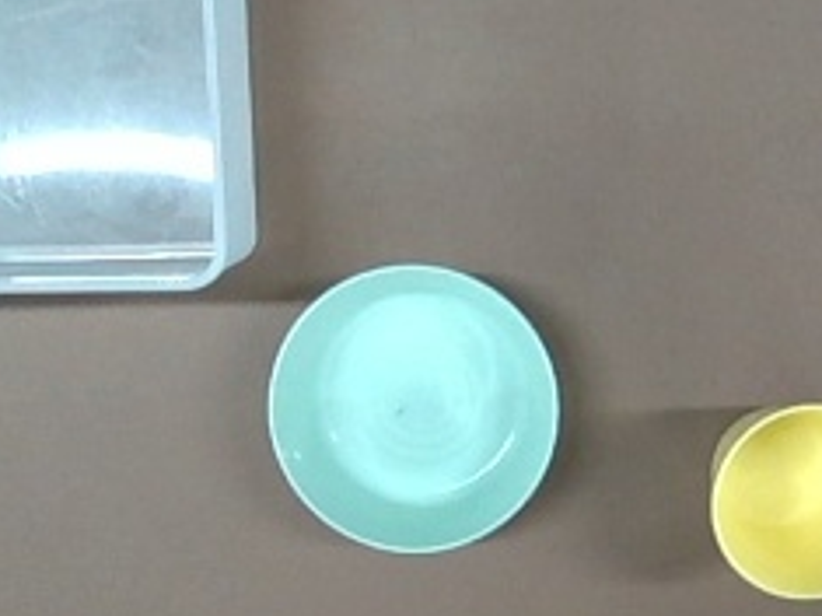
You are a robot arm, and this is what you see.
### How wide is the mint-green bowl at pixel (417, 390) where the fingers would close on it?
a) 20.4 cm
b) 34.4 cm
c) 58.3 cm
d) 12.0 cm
d) 12.0 cm

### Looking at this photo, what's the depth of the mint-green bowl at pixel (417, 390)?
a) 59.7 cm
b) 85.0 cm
a) 59.7 cm

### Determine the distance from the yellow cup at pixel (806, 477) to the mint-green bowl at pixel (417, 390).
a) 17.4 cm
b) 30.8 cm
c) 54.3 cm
a) 17.4 cm

